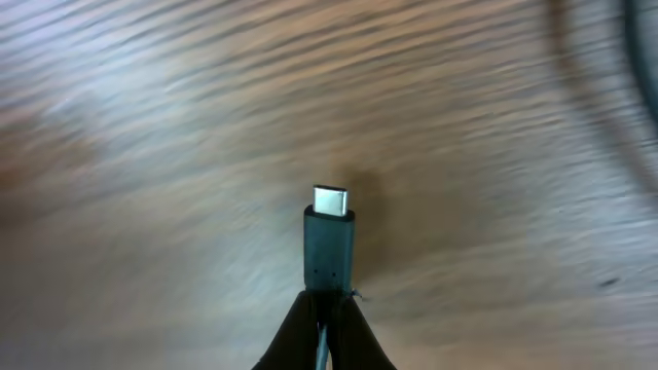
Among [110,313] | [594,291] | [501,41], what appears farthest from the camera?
[110,313]

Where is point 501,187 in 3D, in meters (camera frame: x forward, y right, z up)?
(0.084, 0.044, -0.001)

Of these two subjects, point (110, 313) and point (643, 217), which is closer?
point (643, 217)

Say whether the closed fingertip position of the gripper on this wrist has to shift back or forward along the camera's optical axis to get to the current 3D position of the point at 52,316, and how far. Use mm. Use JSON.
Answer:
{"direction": "forward", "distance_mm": 25}

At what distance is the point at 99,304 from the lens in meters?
0.115

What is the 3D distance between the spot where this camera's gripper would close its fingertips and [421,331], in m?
0.036

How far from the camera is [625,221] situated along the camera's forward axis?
0.085 m

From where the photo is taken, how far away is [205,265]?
103 mm

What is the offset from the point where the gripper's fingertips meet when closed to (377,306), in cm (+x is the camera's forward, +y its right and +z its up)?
(1.0, 1.7, -0.4)

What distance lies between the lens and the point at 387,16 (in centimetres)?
7.0

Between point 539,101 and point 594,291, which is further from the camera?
point 594,291

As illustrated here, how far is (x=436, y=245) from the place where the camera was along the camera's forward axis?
0.305ft

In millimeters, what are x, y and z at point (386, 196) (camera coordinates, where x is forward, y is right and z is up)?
(88, 16, -3)

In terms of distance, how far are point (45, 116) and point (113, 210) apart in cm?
3.0

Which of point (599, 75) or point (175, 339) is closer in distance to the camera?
point (599, 75)

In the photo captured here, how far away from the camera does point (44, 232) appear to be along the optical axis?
0.103 metres

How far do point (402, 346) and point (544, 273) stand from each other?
0.050m

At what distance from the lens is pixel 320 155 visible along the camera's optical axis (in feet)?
0.277

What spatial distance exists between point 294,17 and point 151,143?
0.160 ft

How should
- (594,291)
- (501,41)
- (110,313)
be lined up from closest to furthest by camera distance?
(501,41) → (594,291) → (110,313)

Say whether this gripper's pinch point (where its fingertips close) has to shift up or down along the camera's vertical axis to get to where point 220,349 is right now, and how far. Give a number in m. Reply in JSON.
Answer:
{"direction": "down", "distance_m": 0.025}

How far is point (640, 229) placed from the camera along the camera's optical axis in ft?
0.281

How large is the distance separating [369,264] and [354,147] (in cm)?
3.6

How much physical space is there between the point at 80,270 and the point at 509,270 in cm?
13.4

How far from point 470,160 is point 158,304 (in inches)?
4.23

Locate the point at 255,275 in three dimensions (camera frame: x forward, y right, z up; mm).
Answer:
(103, -22, -28)

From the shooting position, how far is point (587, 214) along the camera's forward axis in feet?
0.279
